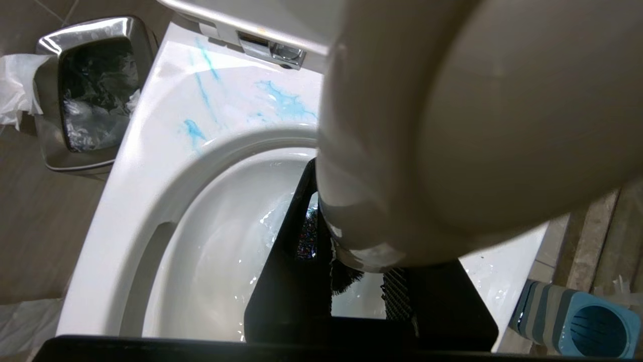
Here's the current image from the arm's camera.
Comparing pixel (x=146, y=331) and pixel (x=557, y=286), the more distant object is pixel (x=557, y=286).
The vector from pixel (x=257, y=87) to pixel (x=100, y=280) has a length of 22.5 centimeters.
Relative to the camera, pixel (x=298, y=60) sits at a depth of 28.7 centimeters.
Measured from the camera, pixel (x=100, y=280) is 28.7 centimeters away.
